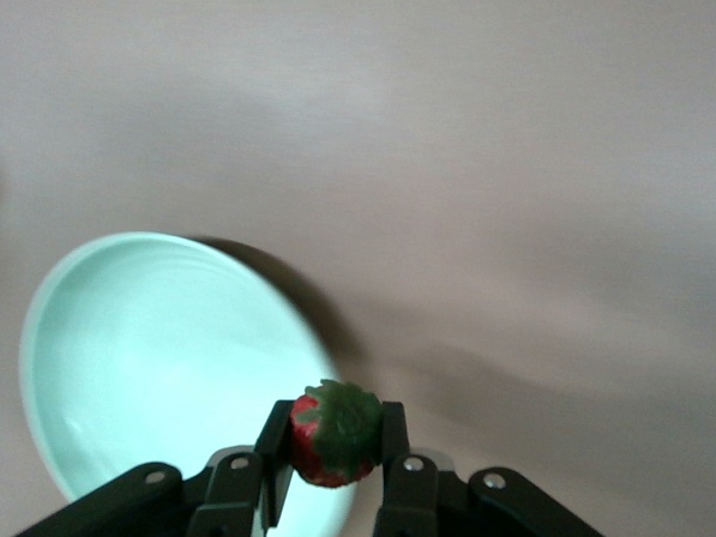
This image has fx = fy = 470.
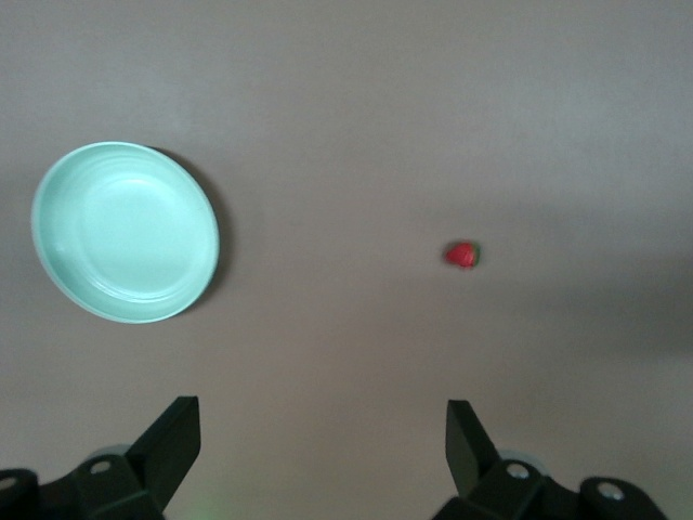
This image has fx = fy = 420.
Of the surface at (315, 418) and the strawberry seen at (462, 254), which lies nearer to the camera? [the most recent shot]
the strawberry seen at (462, 254)
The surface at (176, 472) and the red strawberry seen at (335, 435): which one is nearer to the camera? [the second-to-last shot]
the surface at (176, 472)
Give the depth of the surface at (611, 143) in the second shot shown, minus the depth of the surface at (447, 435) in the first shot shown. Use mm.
222 mm
